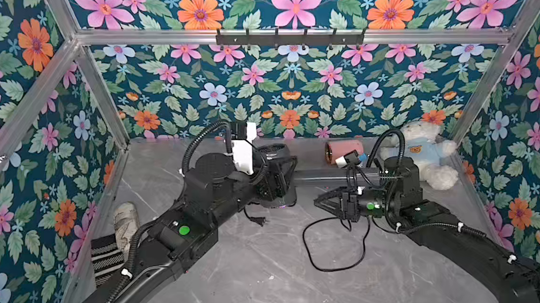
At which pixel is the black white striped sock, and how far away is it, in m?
(100, 252), 0.950 m
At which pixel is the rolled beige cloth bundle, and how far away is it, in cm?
(125, 216), 99.1 cm
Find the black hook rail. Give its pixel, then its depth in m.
(277, 39), 0.934 m
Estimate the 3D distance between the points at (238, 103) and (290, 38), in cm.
30.6
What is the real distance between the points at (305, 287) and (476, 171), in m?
0.714
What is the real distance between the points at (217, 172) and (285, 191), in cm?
15.4
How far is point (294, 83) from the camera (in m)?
1.092
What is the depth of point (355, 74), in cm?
106.2
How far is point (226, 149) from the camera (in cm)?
57.6
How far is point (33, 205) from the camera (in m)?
0.836
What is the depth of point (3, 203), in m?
0.736
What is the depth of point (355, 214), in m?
0.725
